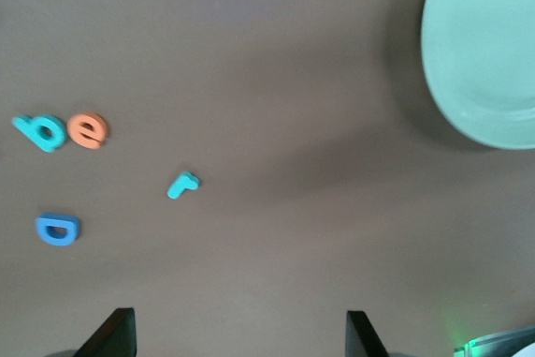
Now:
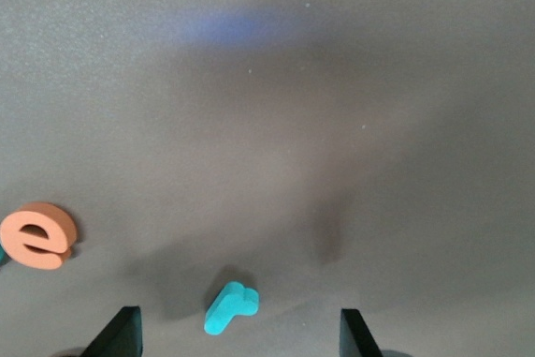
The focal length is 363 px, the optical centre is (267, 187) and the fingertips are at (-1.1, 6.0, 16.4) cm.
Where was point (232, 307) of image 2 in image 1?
[184, 183]
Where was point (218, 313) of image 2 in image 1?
[175, 186]
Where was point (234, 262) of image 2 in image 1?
[188, 160]
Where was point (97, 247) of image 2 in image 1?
[117, 141]
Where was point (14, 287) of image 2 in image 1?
[68, 156]
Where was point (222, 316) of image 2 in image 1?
[177, 188]
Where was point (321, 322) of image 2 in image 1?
[237, 203]
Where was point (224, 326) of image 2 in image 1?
[179, 194]
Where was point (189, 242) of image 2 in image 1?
[165, 145]
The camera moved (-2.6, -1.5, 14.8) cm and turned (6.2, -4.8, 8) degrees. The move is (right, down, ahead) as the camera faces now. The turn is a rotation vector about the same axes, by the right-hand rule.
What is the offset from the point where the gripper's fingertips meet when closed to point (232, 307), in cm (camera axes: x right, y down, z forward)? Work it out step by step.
Same point in image 1: (184, 183)
Lens distortion: small
Without the rotation = (184, 183) rotated by (-6.2, 4.8, -8) degrees = (218, 231)
Disparity in y = 231 - 307 = -76 px
Pixels from centre = 231 - 187 = 44 px
Depth = (focal length · move down - pixels from centre · move ahead) / disparity = (363 · (-1.5) - 44 · 14.8) / (-76) = (-544.5 - 651.2) / (-76) = -1195.7 / (-76) = 15.7 cm
Right of the camera = (x - centre x) · depth / focal length = (232 - 267) · 15.7 / 363 = -1.5 cm
Down from the camera = (y - centre y) · depth / focal length = (307 - 187) · 15.7 / 363 = 5.2 cm
Offset = (right, down, depth) - fingertips = (-1.5, 5.2, 15.7) - (-1.1, 6.0, 16.4) = (-0.4, -0.8, -0.7) cm
If I closed now, would that point be between the fingertips? yes
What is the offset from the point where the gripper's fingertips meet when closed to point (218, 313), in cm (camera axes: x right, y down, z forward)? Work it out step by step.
Same point in image 1: (175, 186)
Lens distortion: small
Without the rotation = (175, 186) rotated by (-6.2, 4.8, -8) degrees = (210, 236)
Disparity in y = 236 - 313 = -77 px
Pixels from centre = 236 - 187 = 49 px
Depth = (focal length · move down - pixels from centre · move ahead) / disparity = (363 · (-1.5) - 49 · 14.8) / (-77) = (-544.5 - 725.2) / (-77) = -1269.7 / (-77) = 16.5 cm
Right of the camera = (x - centre x) · depth / focal length = (218 - 267) · 16.5 / 363 = -2.2 cm
Down from the camera = (y - centre y) · depth / focal length = (313 - 187) · 16.5 / 363 = 5.7 cm
Offset = (right, down, depth) - fingertips = (-2.2, 5.7, 16.5) - (-1.1, 6.0, 16.4) = (-1.1, -0.3, 0.1) cm
If I closed now, would that point be between the fingertips? yes
